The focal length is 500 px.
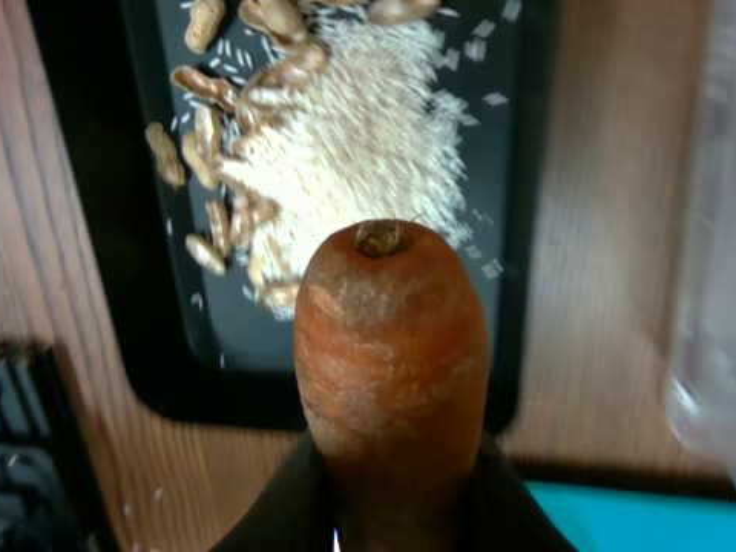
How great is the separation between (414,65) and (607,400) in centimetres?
19.2

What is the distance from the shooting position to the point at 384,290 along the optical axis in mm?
66

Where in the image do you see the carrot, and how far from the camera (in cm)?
[388,353], 6.6 cm

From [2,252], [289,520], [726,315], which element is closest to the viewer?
[289,520]

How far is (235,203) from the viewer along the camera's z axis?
24.2 cm

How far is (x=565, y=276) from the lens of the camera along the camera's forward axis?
231 millimetres

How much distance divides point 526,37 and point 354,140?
0.081m

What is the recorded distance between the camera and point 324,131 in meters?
0.219

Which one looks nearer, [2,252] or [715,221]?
[715,221]

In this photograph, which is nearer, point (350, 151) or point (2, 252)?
point (350, 151)

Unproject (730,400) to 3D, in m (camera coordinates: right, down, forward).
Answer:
(0.183, 0.063, 0.239)

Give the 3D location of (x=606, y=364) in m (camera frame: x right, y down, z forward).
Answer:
(0.121, 0.045, 0.244)

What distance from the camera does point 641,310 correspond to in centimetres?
23.0

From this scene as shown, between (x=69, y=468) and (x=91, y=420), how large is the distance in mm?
31

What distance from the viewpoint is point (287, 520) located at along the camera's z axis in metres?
0.061

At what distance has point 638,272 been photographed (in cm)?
22.3

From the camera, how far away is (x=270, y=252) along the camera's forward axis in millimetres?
247

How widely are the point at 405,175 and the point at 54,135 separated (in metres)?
0.175
